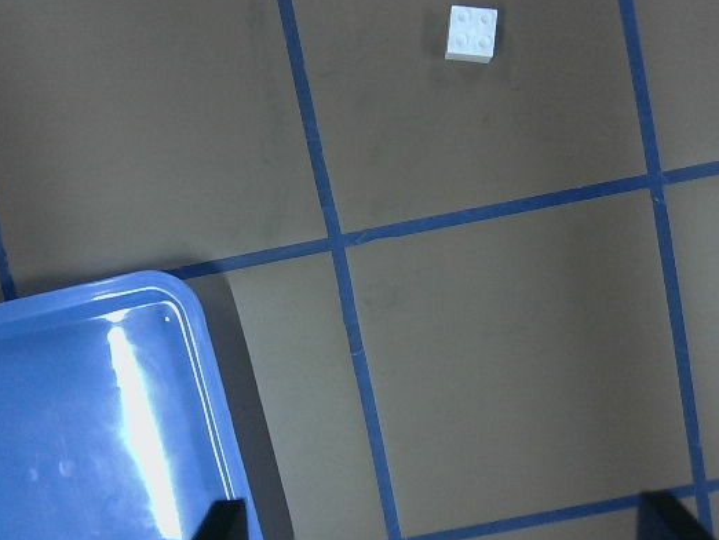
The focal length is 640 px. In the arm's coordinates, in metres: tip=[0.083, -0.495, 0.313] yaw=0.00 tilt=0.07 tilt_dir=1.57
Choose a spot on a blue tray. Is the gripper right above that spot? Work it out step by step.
Blue tray: at (92, 449)
Spot straight below the gripper: (409, 340)
Gap right in the image ≈ -0.240 m
Gap up in the image ≈ -0.079 m
Image right, in the arm's axes = (cos(yaw), sin(yaw)) = (cos(0.00), sin(0.00)) = (1.000, 0.000)
Image up, in the arm's axes = (-sin(yaw), cos(yaw)) = (0.000, 1.000)
Move = gap right · image right + gap up · image up = -0.240 · (1.000, 0.000) + (-0.079) · (0.000, 1.000) = (-0.240, -0.079) m
Target = tip + move = (0.083, -0.495) + (-0.240, -0.079) = (-0.157, -0.574) m
Length of the move = √((-0.240)² + (-0.079)²) = 0.253 m
Lined up (within 0.02 m)? 0.253 ≥ 0.02, so no
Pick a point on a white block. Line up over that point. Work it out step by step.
White block: at (473, 24)
Spot straight below the gripper: (409, 340)
Gap right in the image ≈ 0.047 m
Gap up in the image ≈ 0.219 m
Image right, in the arm's axes = (cos(yaw), sin(yaw)) = (cos(0.00), sin(0.00)) = (1.000, 0.000)
Image up, in the arm's axes = (-sin(yaw), cos(yaw)) = (0.000, 1.000)
Move = gap right · image right + gap up · image up = 0.047 · (1.000, 0.000) + 0.219 · (0.000, 1.000) = (0.047, 0.219) m
Target = tip + move = (0.083, -0.495) + (0.047, 0.219) = (0.130, -0.276) m
Length of the move = √(0.047² + 0.219²) = 0.224 m
Already lined up (within 0.02 m)? 0.224 ≥ 0.02, so no
